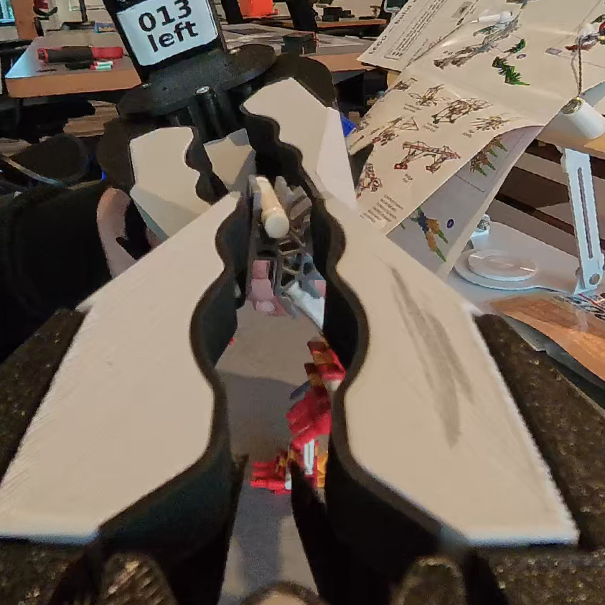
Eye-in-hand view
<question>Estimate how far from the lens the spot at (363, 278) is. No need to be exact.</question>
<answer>0.10 m</answer>
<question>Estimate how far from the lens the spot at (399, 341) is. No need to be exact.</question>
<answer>0.09 m</answer>
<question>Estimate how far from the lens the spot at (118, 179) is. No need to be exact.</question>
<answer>0.20 m</answer>
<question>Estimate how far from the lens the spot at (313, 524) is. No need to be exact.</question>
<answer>0.30 m</answer>
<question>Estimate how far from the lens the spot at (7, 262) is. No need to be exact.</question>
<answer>0.36 m</answer>
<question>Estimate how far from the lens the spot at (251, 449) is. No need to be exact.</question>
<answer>0.36 m</answer>
